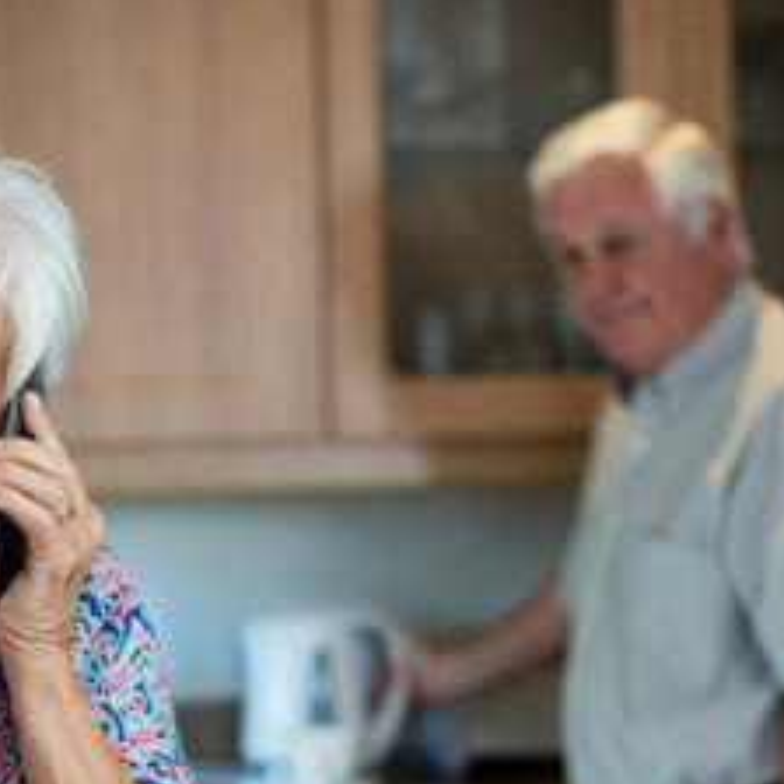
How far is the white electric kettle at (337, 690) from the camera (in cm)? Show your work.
Opposite edges: (242, 690), (411, 689)
Actual size ≈ 22.8 cm
Size in the image = √((411 - 242)² + (690 - 689)²) = 169 px
Focal length ≈ 1970 px
Distance from the camera = focal length · actual size / size in the image = 1970 · 22.8 / 169 = 265.8 cm
